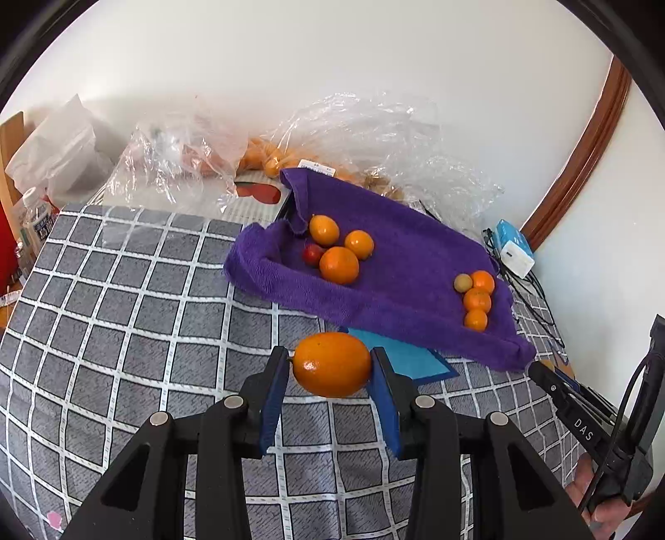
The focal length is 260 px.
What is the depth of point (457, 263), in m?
0.376
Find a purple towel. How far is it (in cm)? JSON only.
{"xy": [405, 257], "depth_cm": 33.3}
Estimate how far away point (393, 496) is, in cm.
14.4
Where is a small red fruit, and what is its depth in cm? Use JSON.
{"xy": [312, 252], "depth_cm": 25.3}
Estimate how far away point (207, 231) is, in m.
0.243
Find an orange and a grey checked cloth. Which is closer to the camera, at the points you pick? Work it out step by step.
Orange: pixel (331, 362), depth ≈ 10.4 cm
Grey checked cloth: pixel (128, 323), depth ≈ 16.2 cm
Comparison: 10.4 < 16.2
Closer to the camera: orange
